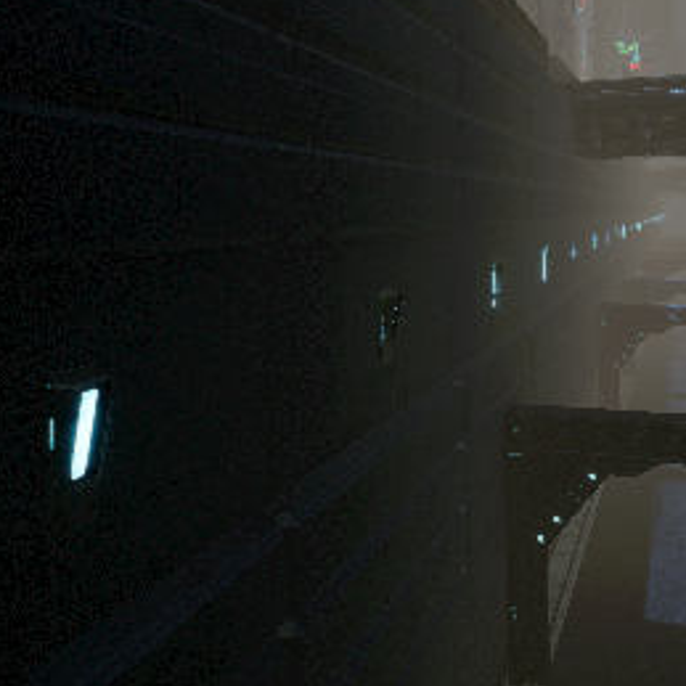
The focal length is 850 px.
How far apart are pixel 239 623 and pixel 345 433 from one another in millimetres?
2752

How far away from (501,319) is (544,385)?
4.19 meters

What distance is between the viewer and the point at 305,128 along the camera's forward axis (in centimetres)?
730

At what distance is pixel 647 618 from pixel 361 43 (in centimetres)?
1467

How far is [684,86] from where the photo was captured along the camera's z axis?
23.8m

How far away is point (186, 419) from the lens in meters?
6.18

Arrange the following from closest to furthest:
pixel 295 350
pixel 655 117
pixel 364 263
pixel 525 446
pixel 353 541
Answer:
pixel 295 350 < pixel 353 541 < pixel 364 263 < pixel 525 446 < pixel 655 117

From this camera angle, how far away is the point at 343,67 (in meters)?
7.98

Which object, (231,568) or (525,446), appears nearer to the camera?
(231,568)

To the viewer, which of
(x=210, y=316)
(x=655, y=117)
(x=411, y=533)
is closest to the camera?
(x=210, y=316)

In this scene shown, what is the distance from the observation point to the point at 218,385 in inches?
258

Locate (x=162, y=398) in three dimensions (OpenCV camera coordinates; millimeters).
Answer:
(-1210, 338, 5886)

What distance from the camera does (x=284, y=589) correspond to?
7.33 meters

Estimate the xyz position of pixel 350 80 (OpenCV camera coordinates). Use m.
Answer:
(0.08, -2.64, 8.18)

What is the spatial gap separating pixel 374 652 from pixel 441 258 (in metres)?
5.34

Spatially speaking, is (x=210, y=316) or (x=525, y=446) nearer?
(x=210, y=316)

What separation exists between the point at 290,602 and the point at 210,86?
14.4ft

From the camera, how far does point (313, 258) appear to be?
26.5 ft

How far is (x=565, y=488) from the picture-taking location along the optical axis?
15252mm

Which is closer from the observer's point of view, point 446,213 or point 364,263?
point 364,263

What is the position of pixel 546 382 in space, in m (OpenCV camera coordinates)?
(4.86, 0.83, 20.32)

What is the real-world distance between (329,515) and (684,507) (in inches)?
772

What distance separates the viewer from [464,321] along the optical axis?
1363 centimetres
